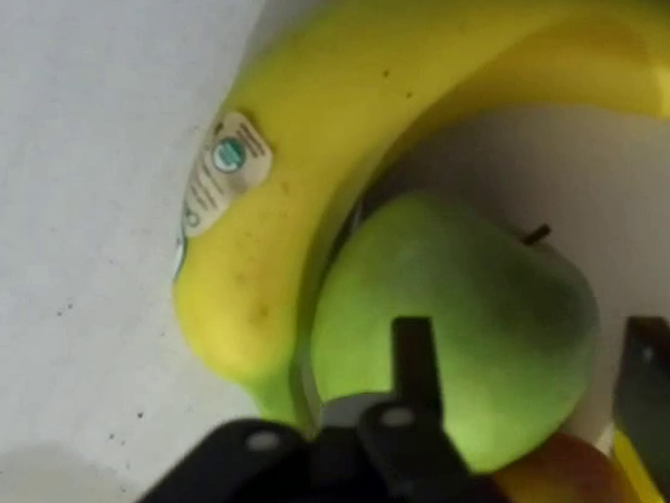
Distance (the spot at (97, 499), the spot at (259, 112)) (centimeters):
12.1
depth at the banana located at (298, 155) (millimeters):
210
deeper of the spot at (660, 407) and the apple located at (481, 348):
apple located at (481, 348)
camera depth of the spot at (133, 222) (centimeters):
23.8
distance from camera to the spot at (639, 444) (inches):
6.2
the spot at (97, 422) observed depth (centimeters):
24.6
